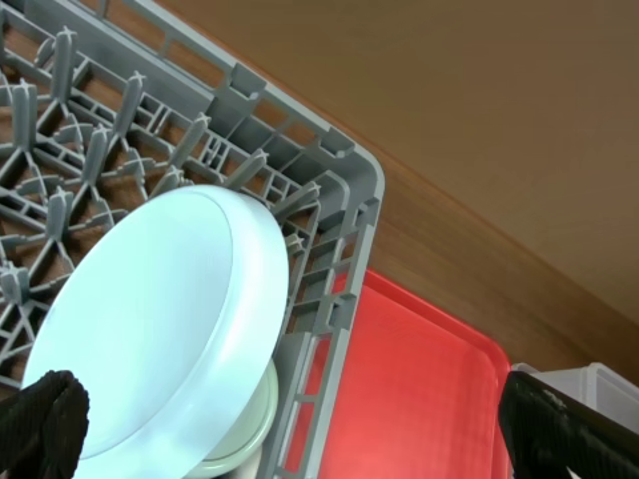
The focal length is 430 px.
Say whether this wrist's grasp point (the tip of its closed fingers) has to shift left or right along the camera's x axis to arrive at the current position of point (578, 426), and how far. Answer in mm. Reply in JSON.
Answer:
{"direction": "right", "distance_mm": 48}

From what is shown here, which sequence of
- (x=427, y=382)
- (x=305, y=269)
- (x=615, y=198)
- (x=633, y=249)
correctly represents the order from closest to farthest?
1. (x=305, y=269)
2. (x=427, y=382)
3. (x=615, y=198)
4. (x=633, y=249)

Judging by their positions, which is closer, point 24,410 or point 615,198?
point 24,410

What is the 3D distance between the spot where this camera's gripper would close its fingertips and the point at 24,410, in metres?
0.05

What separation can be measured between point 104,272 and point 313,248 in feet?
0.69

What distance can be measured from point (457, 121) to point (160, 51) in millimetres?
324

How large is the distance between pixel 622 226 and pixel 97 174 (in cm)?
62.6

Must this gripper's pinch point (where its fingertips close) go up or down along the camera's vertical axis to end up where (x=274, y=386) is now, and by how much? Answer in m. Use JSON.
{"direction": "down", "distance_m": 0.065}

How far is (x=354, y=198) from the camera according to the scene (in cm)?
40.8

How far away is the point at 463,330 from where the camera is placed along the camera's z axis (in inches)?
20.72

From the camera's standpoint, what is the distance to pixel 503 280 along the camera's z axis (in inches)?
24.34

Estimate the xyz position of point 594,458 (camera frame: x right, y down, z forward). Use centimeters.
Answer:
(4.2, 3.4, 6.8)

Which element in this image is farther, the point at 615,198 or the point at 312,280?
the point at 615,198

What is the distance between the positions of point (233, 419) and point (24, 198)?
0.25 metres

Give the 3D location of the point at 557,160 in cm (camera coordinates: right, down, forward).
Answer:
(27.3, -9.1, 51.2)

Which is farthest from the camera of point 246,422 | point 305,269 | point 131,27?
point 305,269

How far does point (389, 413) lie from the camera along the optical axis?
44.4 cm

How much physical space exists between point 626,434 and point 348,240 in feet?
1.05

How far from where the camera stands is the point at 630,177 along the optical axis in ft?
1.68

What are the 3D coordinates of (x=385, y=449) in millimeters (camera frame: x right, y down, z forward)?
(65, 208, 430)

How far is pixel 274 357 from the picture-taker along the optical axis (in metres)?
0.37

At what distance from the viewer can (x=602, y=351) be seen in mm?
709

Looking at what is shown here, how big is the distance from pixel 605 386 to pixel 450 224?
255 millimetres

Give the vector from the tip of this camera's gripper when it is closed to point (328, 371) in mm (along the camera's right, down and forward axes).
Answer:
(12, 60, 212)

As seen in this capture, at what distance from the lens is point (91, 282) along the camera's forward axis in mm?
250

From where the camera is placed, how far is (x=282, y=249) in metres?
0.21

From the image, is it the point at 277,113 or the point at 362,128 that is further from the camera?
the point at 362,128
